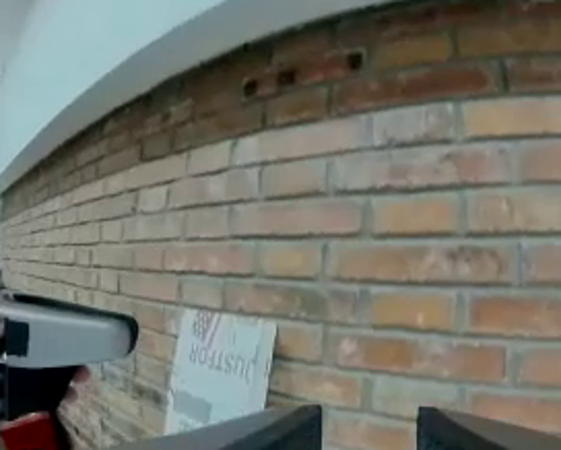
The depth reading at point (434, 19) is 0.366 metres.
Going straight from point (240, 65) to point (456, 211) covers 0.470 metres.
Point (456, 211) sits 0.325 metres from the camera.
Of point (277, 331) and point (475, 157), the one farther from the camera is point (277, 331).
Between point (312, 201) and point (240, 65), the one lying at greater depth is point (240, 65).
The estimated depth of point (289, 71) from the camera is 0.502 metres.
